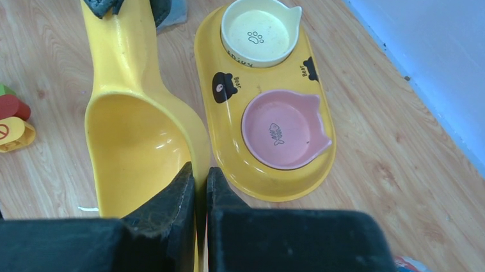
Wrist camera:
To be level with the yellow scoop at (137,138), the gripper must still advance 0.01 metres.
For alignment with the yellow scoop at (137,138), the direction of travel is left.
